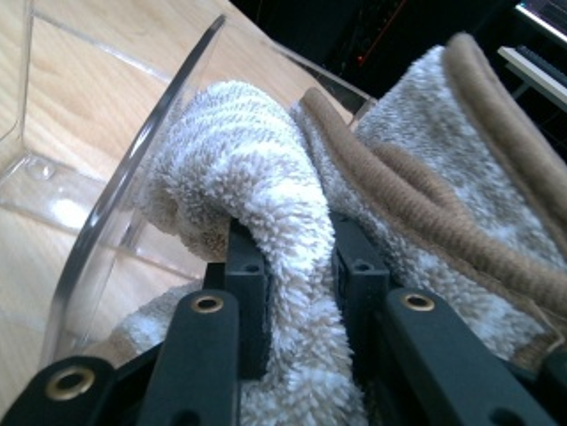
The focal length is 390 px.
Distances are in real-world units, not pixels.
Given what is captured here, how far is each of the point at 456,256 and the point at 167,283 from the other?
0.17 metres

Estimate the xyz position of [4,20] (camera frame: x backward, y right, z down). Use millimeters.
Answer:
(-286, -219, -151)

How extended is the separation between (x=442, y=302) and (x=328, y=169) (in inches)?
1.77

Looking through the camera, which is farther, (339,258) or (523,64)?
(523,64)

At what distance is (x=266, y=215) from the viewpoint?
0.265ft

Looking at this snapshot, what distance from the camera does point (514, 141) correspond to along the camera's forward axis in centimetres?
8.8

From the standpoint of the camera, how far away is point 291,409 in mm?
66

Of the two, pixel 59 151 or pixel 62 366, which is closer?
pixel 62 366

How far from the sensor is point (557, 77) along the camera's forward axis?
57.53 inches

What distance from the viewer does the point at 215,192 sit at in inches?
3.51

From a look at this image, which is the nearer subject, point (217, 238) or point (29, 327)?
point (217, 238)

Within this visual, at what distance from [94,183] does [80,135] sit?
1.71 inches

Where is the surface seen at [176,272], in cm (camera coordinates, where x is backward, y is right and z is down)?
(-21.8, -6.2, 3.4)

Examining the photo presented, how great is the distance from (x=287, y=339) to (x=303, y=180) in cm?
3.4

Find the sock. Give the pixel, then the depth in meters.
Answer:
(273, 178), 0.085 meters

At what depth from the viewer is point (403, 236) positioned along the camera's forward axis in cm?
8.8

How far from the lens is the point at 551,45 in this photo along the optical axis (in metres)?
1.53

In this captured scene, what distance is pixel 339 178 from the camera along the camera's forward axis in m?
0.10
